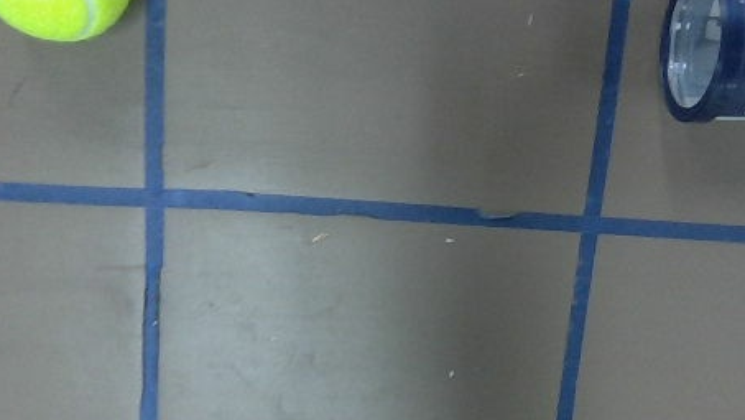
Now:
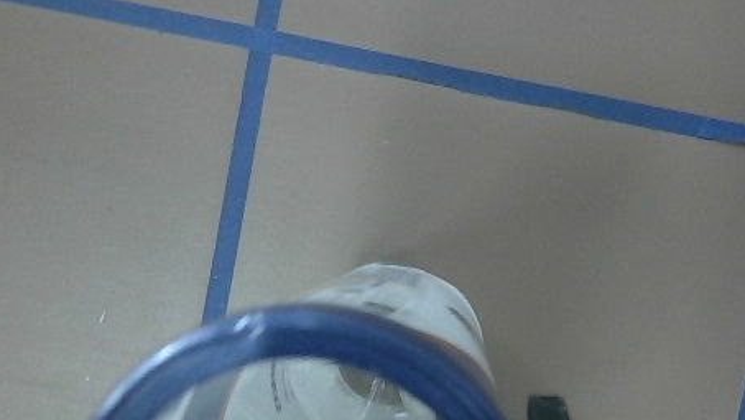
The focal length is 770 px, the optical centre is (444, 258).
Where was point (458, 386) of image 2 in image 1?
moved
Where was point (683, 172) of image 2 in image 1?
out of view
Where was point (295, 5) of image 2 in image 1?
out of view
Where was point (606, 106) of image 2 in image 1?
out of view
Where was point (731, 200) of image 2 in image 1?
out of view
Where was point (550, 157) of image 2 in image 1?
out of view
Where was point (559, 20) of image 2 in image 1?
out of view
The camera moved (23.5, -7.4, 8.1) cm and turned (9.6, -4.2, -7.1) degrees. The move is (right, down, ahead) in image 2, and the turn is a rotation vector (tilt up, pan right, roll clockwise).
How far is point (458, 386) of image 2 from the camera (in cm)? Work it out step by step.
In image 1: it moved, so can't triangulate
Depth: about 13.0 cm
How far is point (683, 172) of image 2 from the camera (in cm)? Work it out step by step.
In image 1: out of view, so can't triangulate
Depth: about 33.5 cm
